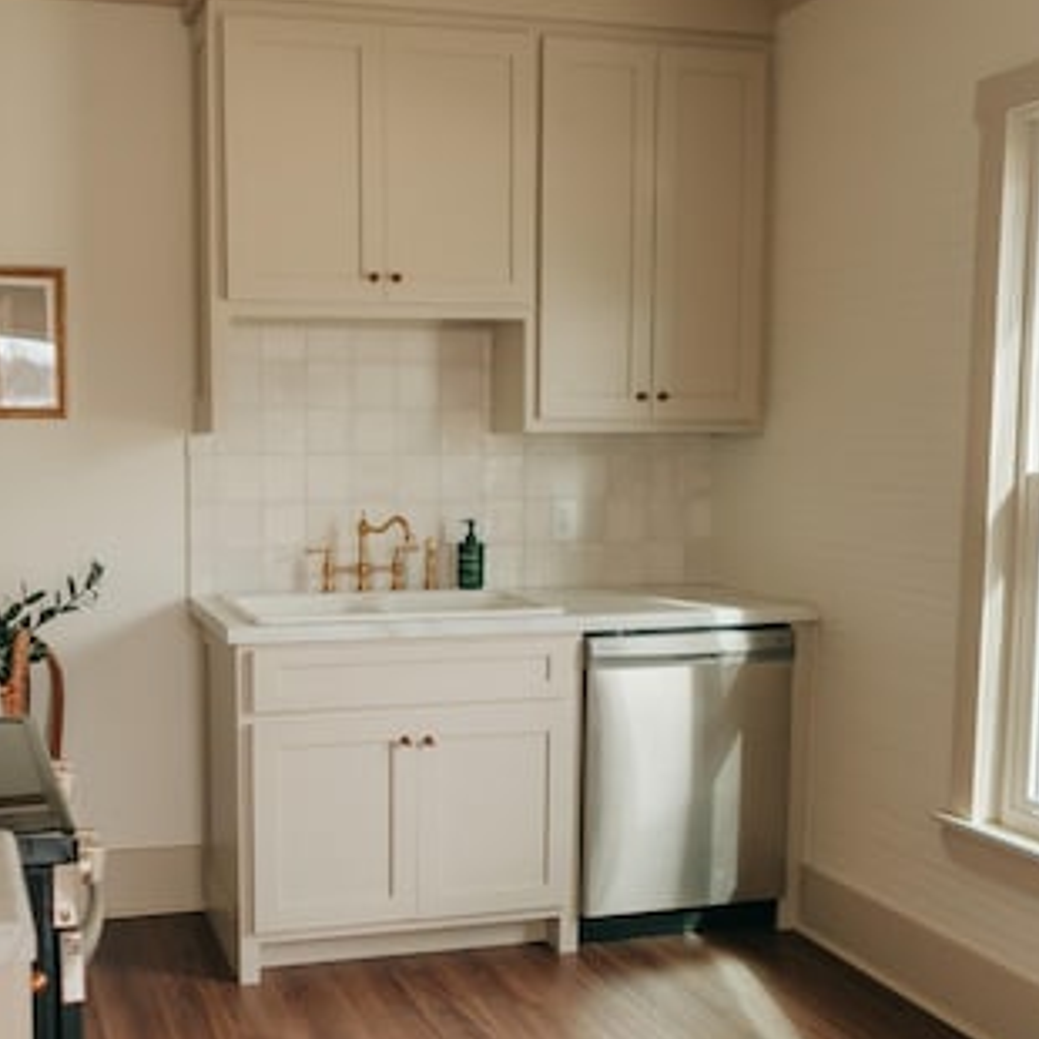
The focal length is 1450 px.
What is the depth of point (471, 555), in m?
4.051
